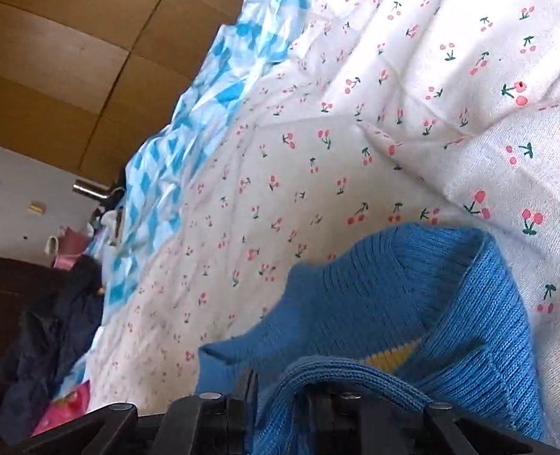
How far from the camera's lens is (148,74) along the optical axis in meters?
2.088

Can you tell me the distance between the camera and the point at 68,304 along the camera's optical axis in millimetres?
995

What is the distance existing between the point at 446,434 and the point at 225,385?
0.847 ft

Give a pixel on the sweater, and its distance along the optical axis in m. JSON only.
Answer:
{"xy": [414, 293], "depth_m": 0.201}

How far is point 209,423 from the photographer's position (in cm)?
8.4

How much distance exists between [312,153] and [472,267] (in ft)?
0.630

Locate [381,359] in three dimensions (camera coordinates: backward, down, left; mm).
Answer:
(-206, 69, -54)

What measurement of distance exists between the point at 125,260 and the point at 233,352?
68.1cm

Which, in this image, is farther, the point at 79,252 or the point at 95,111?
the point at 95,111

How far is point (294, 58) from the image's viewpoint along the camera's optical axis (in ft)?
1.649

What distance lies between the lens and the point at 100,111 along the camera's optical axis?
214.7 cm

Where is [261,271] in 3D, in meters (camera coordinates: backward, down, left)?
(-0.350, 0.037, 0.015)

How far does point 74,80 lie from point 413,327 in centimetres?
234.9

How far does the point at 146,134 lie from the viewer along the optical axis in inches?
90.24

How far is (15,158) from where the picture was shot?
213.3 centimetres

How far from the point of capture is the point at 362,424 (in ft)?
0.250

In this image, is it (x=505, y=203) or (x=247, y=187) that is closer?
(x=505, y=203)
